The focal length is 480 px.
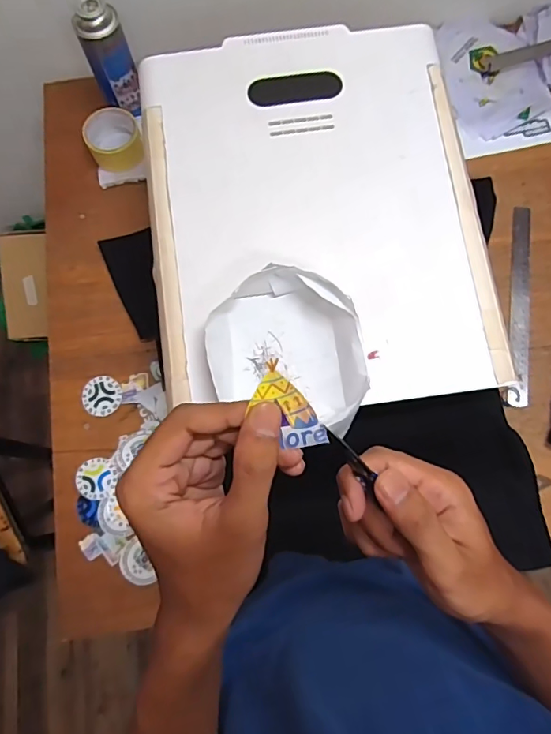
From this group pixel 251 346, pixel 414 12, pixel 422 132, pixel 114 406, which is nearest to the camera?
pixel 251 346

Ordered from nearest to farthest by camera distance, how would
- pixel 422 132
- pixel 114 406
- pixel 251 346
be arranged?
pixel 251 346
pixel 422 132
pixel 114 406

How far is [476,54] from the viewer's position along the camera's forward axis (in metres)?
0.828

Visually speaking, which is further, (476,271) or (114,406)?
(114,406)

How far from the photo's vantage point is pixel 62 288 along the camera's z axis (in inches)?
29.37

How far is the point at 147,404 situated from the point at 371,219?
40.3 cm

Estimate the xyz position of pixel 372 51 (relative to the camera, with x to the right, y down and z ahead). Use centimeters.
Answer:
(12.8, -41.5, 63.6)

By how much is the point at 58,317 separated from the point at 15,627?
112.2 cm

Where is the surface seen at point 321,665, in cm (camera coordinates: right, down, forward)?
(3.4, 21.8, 35.3)

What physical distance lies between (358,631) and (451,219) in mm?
467

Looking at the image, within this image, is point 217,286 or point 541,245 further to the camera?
point 541,245

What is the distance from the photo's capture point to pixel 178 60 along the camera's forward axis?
642 millimetres

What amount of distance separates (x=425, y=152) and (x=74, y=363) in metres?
0.567

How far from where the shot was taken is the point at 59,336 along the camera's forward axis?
28.75 inches

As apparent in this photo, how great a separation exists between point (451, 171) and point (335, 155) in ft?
0.479

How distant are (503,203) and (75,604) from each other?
2.807 feet

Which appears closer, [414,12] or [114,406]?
[114,406]

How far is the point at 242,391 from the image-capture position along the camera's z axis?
54.9 cm

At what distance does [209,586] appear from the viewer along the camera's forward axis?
0.245 meters

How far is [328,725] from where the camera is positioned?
29.7 centimetres

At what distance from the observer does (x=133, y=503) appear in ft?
0.787

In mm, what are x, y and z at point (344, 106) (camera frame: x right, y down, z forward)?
(89, -336, 623)

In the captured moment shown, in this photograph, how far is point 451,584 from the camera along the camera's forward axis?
10.16 inches
